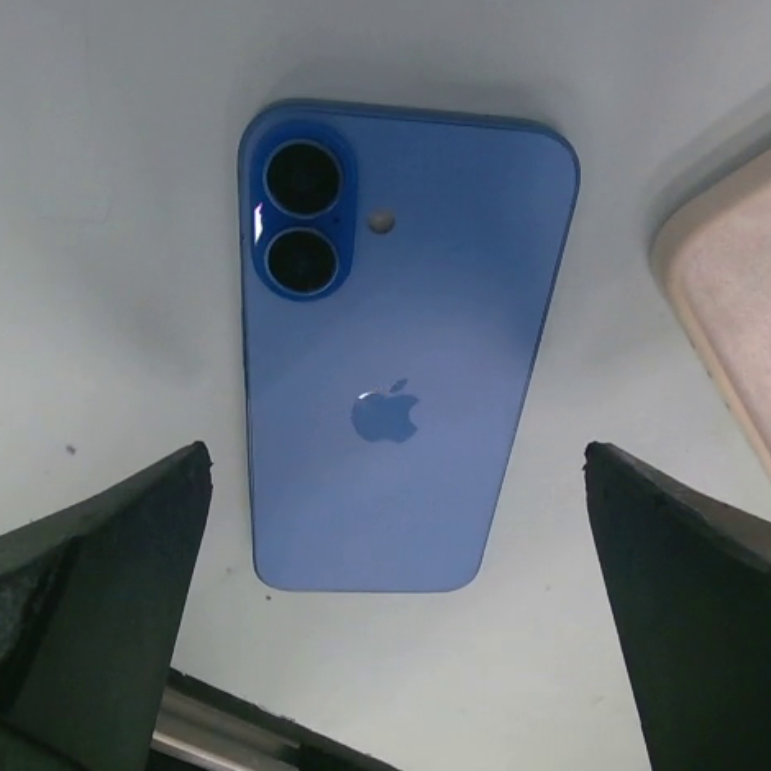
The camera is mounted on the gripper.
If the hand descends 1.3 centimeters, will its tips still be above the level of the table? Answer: yes
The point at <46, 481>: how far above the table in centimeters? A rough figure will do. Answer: approx. 0 centimeters
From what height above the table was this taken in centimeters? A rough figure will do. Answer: approx. 14 centimeters
